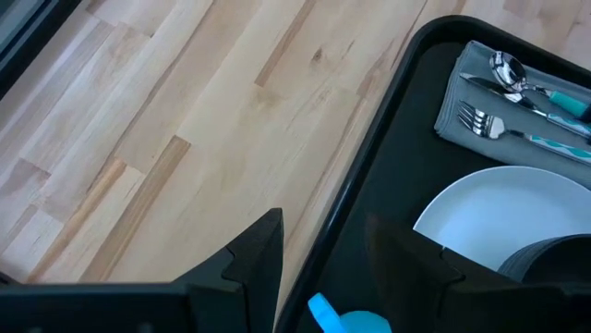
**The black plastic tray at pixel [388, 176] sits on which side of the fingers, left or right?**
Right

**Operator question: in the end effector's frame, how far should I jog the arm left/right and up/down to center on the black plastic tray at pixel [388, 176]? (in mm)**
90 mm to the right; 64 mm down

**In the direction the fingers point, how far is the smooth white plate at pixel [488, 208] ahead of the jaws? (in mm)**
198 mm

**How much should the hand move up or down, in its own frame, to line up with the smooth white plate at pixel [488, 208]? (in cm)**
9.5 cm down

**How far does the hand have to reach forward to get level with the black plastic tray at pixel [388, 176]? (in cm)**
21.6 cm

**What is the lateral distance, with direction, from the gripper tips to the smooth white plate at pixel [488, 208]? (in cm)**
20.0 cm to the right

